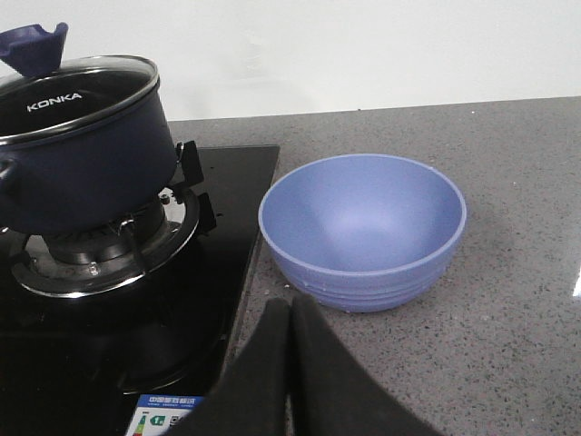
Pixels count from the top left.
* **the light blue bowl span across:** 5 inches
